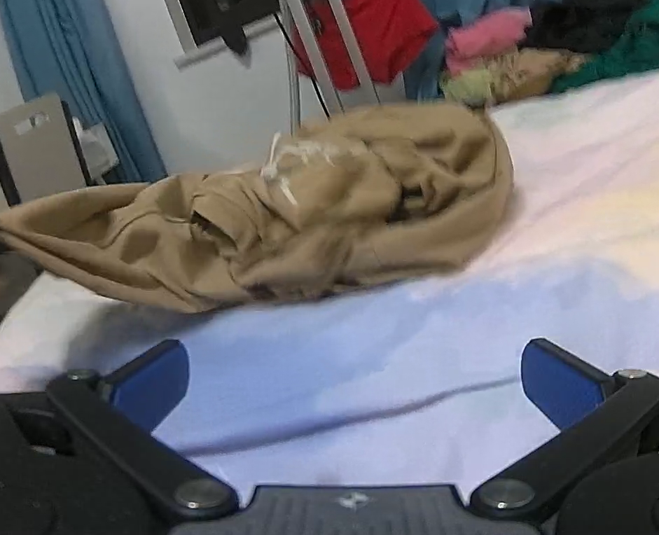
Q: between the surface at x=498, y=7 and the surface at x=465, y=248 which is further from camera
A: The surface at x=498, y=7 is the more distant one.
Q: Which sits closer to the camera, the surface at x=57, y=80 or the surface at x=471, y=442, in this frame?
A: It looks like the surface at x=471, y=442 is nearer.
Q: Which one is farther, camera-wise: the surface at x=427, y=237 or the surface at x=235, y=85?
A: That would be the surface at x=235, y=85.
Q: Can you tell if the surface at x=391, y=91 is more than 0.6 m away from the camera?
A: Yep
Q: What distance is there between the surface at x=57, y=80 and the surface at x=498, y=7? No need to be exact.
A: About 1.6 m, straight-line.
